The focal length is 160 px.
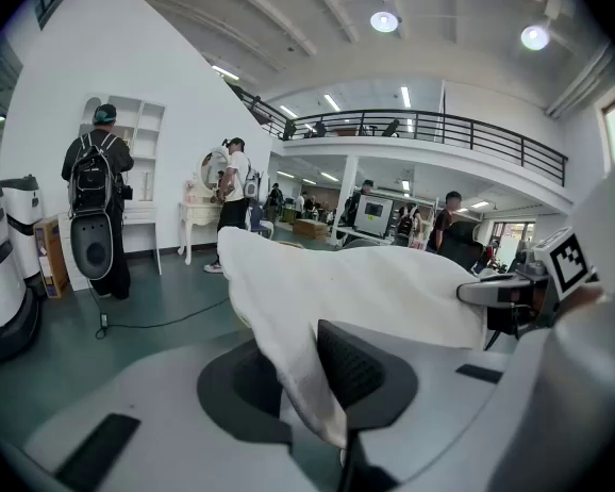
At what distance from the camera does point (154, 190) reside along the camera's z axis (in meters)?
1.41

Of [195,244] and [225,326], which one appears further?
[195,244]

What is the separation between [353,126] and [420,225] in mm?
3042

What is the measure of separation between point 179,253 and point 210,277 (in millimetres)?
779

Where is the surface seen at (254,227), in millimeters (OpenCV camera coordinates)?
(-878, -310, 2590)

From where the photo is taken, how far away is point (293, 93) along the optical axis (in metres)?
4.30

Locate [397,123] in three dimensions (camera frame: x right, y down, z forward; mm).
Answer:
(2191, -2945, 3024)

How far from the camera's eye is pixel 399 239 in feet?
9.13

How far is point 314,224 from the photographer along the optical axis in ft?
13.94

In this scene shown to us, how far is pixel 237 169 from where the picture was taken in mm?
1521

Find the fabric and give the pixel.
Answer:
(311, 320)

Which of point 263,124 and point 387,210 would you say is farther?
point 263,124

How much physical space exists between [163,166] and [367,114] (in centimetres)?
449.8

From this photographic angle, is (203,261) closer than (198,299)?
No

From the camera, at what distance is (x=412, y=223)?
8.693ft

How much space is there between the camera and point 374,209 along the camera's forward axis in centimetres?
175.2

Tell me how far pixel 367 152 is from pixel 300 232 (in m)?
2.64

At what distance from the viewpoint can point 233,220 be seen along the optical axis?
1.67 m
